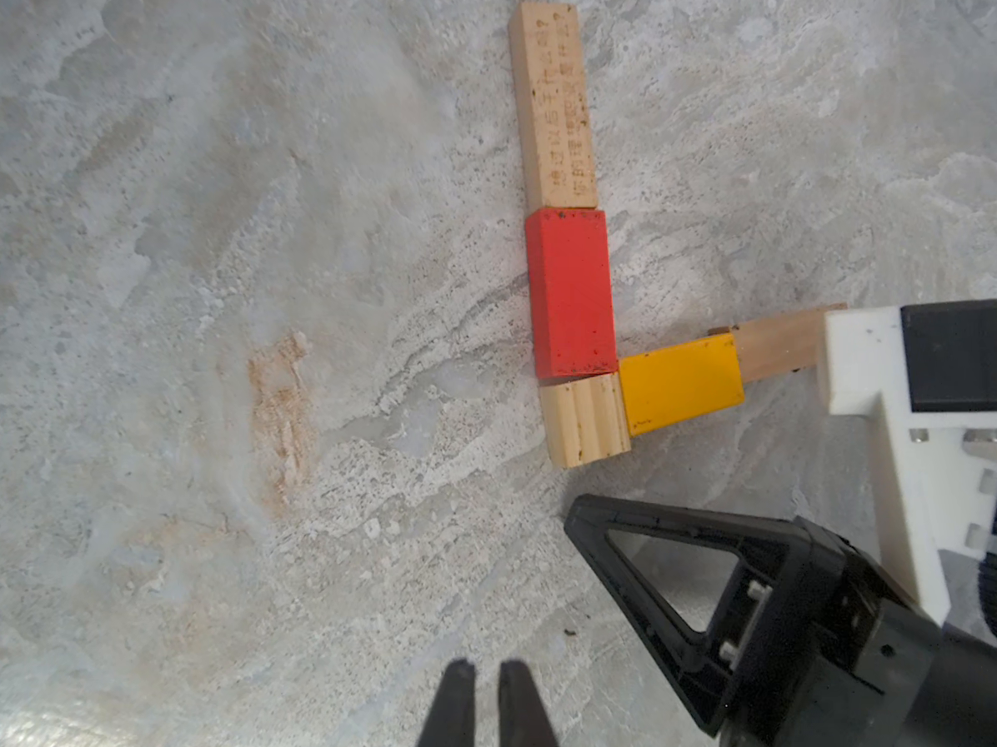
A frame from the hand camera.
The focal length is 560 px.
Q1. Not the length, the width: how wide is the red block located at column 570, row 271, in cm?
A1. 3.2

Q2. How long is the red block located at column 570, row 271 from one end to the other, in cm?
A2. 5.9

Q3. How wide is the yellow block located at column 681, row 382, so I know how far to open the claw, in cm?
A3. 2.9

